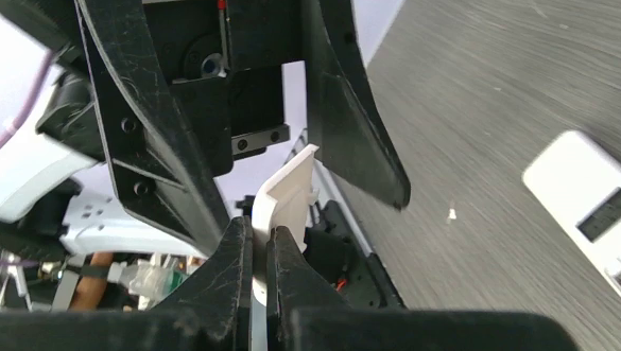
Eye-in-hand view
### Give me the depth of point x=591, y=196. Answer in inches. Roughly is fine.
13 in

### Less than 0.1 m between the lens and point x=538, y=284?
no

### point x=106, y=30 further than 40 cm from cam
no

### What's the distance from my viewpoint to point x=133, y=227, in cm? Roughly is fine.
48 cm

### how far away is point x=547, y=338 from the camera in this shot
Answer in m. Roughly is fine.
0.03 m

